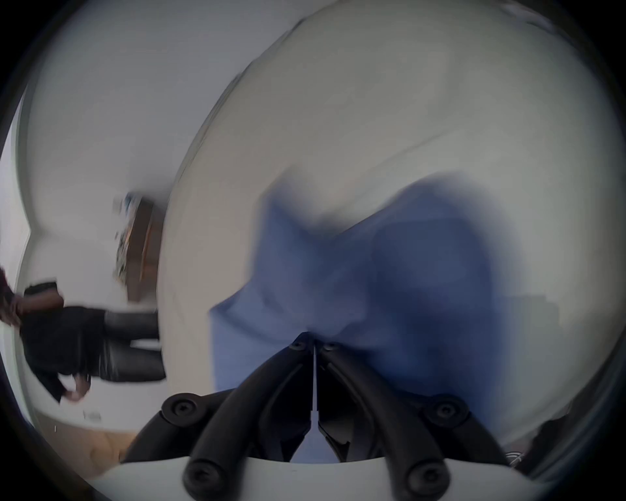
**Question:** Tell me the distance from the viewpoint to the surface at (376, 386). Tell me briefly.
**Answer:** 56 millimetres.

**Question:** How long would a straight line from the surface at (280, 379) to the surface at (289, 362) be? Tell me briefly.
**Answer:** Just about 12 millimetres.

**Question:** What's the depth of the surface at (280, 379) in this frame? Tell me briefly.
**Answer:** I'd say 63 millimetres.

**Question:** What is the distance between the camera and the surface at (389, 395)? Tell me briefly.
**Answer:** Its depth is about 50 millimetres.

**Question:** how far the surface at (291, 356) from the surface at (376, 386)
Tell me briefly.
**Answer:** About 41 millimetres, straight-line.

